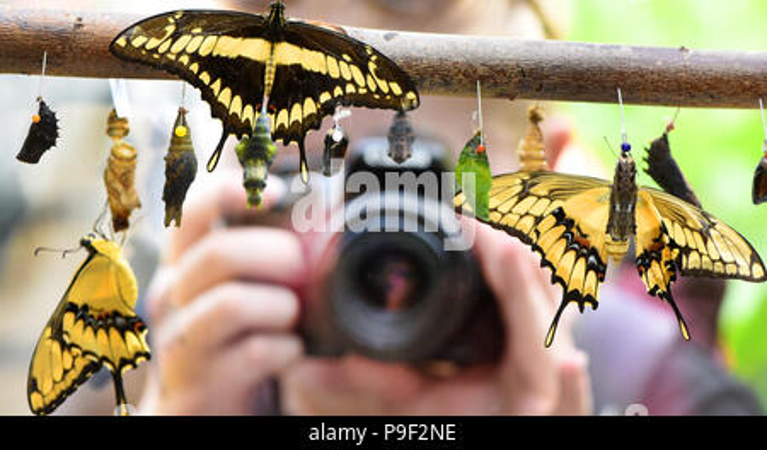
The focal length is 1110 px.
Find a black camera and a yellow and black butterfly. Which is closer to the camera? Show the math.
Black camera: at (399, 268), depth ≈ 51.0 cm
Yellow and black butterfly: at (89, 331), depth ≈ 37.7 cm
Compare the depths: 37.7 < 51.0
Closer to the camera: yellow and black butterfly
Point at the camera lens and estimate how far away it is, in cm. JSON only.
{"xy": [397, 282], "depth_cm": 51.0}
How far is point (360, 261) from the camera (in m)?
0.513
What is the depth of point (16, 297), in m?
0.552
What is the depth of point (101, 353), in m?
0.377
